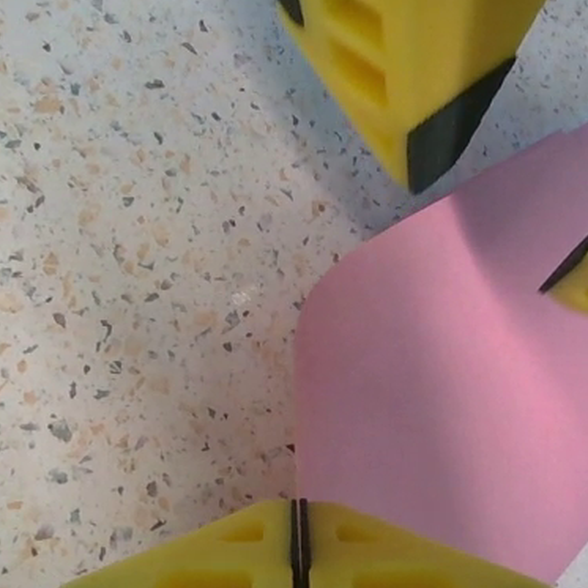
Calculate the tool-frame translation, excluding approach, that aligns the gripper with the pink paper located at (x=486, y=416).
1.9 inches right, 0.9 inches down
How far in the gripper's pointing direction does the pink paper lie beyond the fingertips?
2.4 inches
